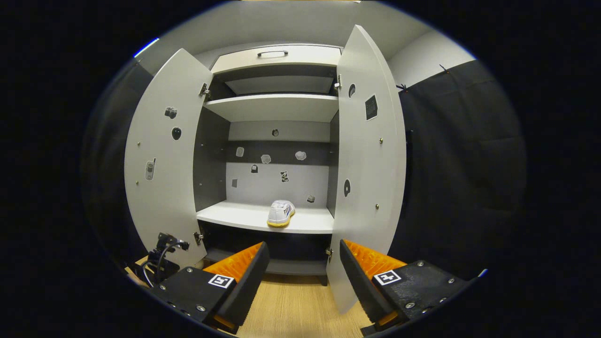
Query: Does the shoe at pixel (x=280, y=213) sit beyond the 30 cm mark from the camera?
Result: yes
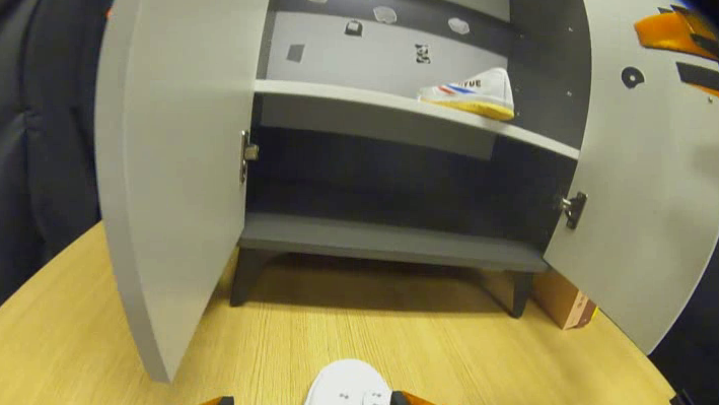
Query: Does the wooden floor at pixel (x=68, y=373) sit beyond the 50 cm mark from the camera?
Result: no
